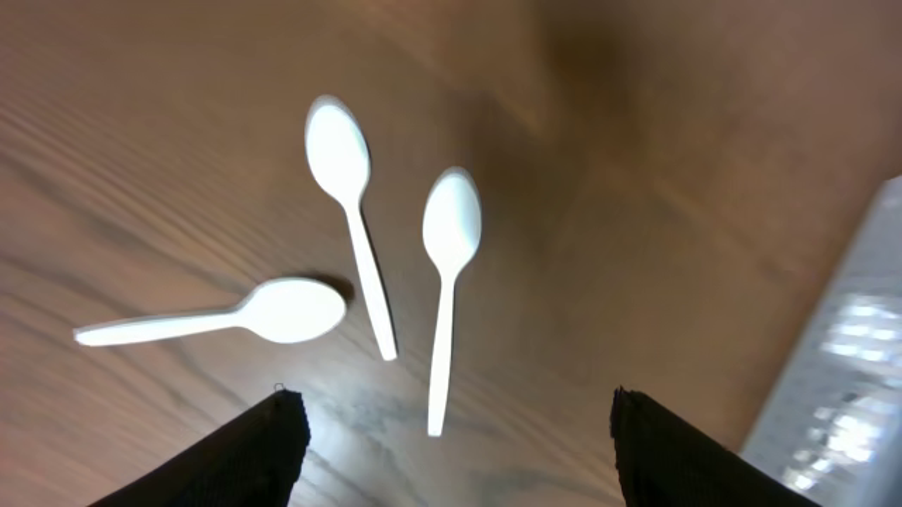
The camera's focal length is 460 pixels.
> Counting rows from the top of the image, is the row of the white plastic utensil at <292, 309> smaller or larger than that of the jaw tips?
Smaller.
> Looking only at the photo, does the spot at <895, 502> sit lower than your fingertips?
Yes.
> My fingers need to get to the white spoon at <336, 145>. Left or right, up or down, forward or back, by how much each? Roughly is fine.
8cm to the left / 1cm up / 22cm forward.
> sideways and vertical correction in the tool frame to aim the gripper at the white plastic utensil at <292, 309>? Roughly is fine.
10cm to the left / 8cm down.
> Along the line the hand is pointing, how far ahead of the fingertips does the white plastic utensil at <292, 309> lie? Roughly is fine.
17cm.
